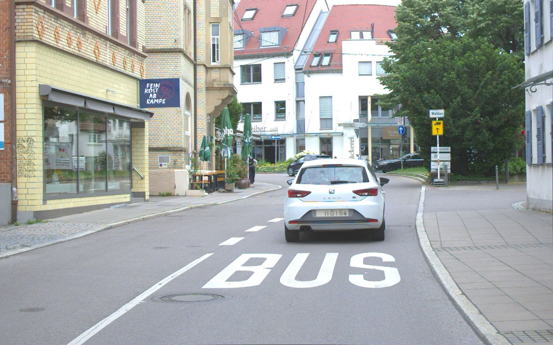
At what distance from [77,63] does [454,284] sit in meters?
15.2

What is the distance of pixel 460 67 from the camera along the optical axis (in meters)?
41.3

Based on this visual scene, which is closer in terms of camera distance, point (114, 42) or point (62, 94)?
point (62, 94)

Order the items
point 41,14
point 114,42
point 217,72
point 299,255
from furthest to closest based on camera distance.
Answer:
point 217,72, point 114,42, point 41,14, point 299,255

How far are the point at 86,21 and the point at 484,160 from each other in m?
23.6

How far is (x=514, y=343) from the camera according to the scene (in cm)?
777

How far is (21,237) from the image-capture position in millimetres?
19177

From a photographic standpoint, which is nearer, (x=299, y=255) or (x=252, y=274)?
(x=252, y=274)

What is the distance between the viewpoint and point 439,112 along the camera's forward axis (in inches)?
1595

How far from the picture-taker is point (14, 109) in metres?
22.1

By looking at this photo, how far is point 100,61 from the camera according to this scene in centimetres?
2620

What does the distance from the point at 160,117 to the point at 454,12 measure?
29.1m

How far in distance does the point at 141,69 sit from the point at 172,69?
299 inches

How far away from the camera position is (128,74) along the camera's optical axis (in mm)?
28755

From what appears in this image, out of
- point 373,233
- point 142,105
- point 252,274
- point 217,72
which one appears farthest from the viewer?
point 217,72

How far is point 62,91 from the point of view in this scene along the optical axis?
75.1 feet

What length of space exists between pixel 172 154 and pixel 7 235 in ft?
60.7

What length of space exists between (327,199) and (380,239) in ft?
3.68

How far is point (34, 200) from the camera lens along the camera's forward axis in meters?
22.0

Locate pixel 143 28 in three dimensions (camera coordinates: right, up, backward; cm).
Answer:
(-415, 439, -3108)

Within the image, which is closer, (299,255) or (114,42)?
(299,255)

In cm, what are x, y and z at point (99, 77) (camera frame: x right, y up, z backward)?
(-464, 241, -2608)

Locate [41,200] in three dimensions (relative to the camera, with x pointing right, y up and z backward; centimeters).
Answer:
(-520, -70, -2204)
